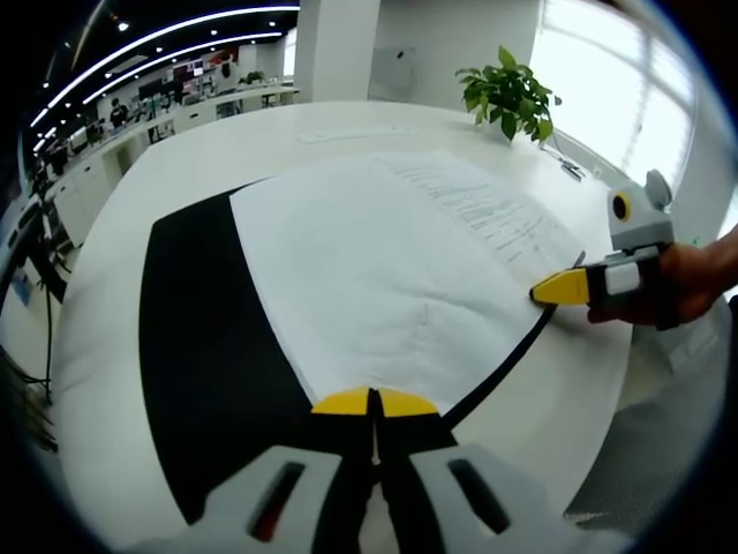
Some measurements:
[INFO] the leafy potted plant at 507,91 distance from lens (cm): 55.0
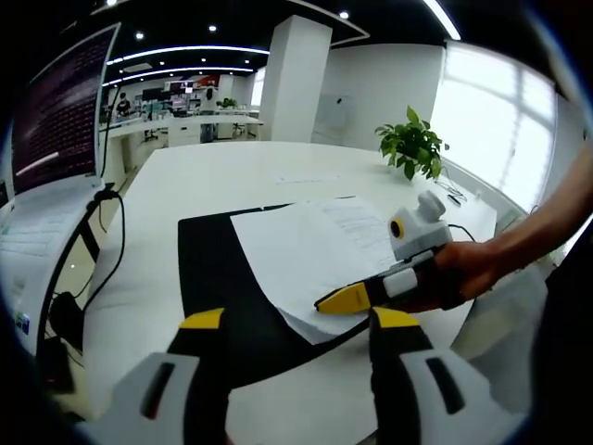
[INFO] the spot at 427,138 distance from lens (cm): 76.5
